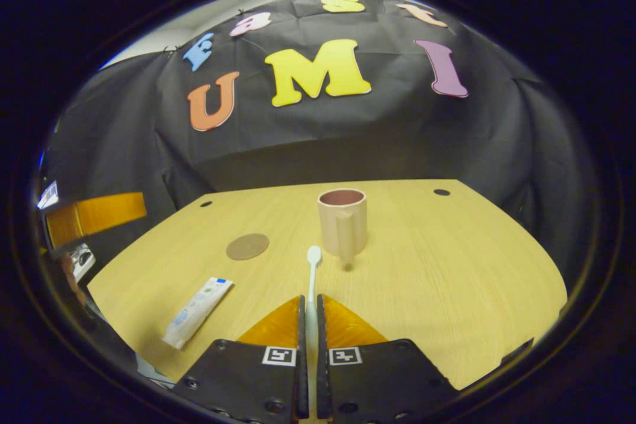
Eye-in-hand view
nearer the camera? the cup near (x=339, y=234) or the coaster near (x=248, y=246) It looks like the cup is nearer.
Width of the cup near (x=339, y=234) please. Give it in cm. Something like 6.6 centimetres.
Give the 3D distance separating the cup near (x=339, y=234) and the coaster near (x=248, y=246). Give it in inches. That's roughly 7.9 inches.
